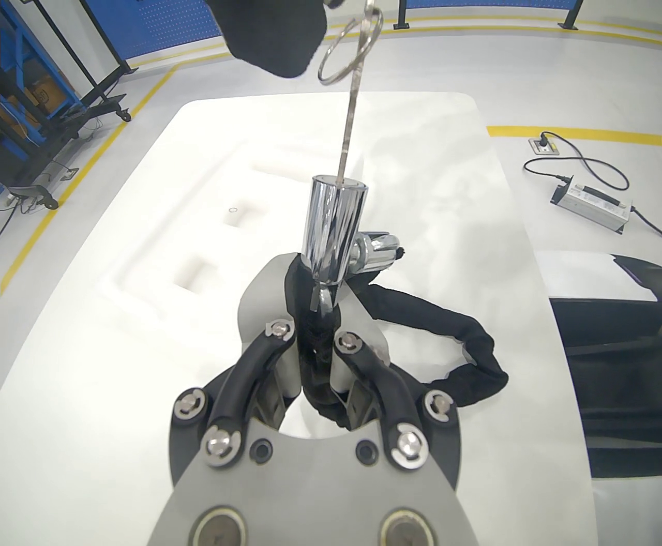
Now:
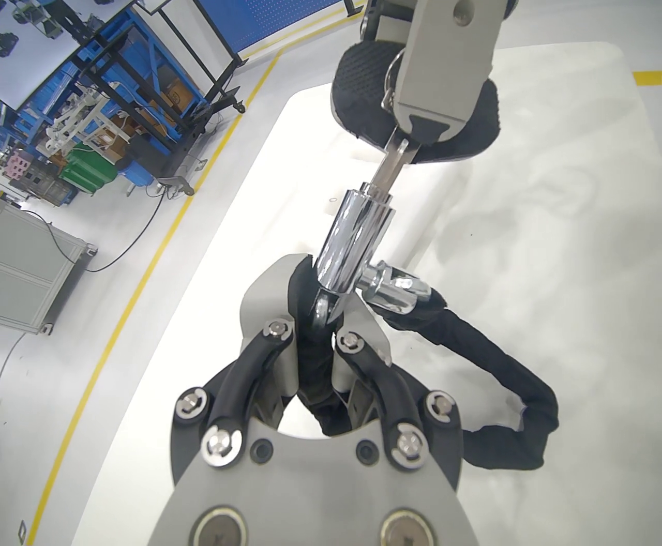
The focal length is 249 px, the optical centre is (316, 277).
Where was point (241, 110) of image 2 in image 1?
[125, 119]
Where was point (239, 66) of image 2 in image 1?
[127, 73]
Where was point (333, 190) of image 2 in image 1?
[232, 200]
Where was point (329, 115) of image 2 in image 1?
[229, 125]
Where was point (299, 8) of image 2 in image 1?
[197, 29]
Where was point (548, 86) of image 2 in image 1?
[422, 124]
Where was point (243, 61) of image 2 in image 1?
[132, 69]
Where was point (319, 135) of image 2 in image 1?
[216, 146]
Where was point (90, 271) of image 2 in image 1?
out of view
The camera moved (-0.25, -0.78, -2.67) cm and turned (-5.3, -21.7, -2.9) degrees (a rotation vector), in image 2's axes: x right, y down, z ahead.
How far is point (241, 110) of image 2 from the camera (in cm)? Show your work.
Same point in image 1: (125, 119)
Lens distortion: too large to triangulate
Estimated depth ~ 225.0 cm
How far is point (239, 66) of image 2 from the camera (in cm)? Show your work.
Same point in image 1: (127, 73)
Lens distortion: too large to triangulate
Estimated depth ~ 304.3 cm
